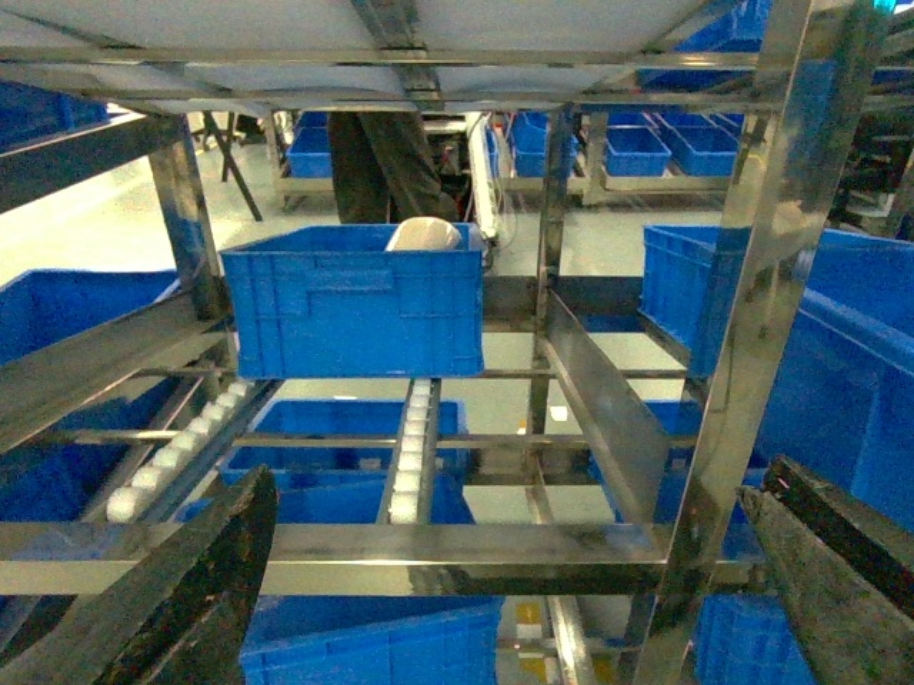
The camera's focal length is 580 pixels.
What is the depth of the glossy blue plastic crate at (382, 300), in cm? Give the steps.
Real size ≈ 30.2 cm
Edges: (234, 303), (482, 299)
Size in pixels = √((482 − 234)² + (303 − 299)²) = 248 px
Distance from the camera = focal length × real size ÷ size in pixels = 580 × 30.2 ÷ 248 = 70.6 cm
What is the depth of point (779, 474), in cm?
9.6
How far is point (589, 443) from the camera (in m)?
0.69
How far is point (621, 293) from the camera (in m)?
1.11
